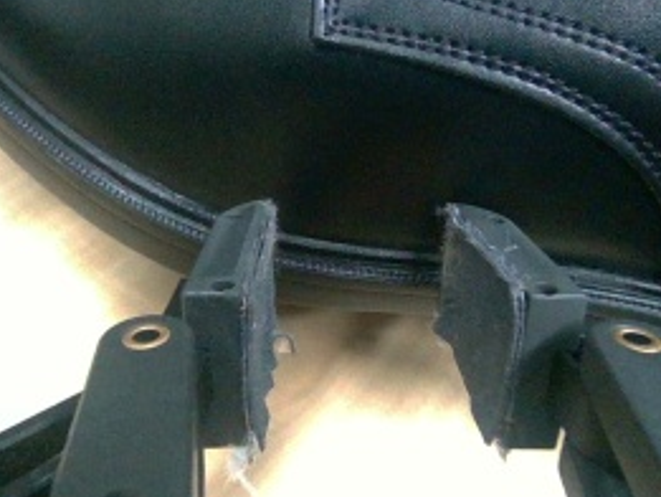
Question: The point at (72, 54) vs the point at (545, 145), which is nearer the lens? Tell me briefly.
Answer: The point at (545, 145), I think.

Question: Say how far the point at (140, 447) is from the point at (545, 145). Give it in centimetres. Tell me briefly.
Answer: My estimate is 7.6 centimetres.

Question: please estimate depth for the point at (82, 315)
Give it in centimetres. Tell me briefly.
Answer: It's 15.2 centimetres away.

Question: How far does the camera sit from the point at (507, 31) (centimetres)? Tell me briefly.
Answer: 8.7 centimetres.

